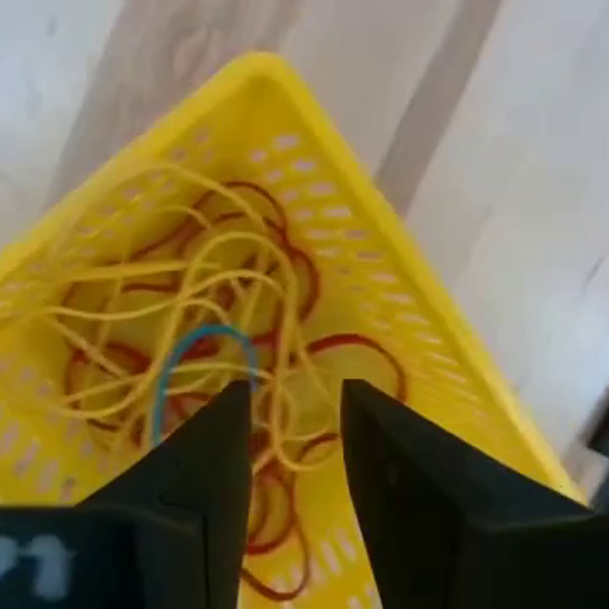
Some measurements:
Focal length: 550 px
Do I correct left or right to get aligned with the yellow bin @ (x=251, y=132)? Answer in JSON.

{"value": "left"}

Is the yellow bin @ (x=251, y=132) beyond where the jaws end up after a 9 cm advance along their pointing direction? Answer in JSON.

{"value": false}

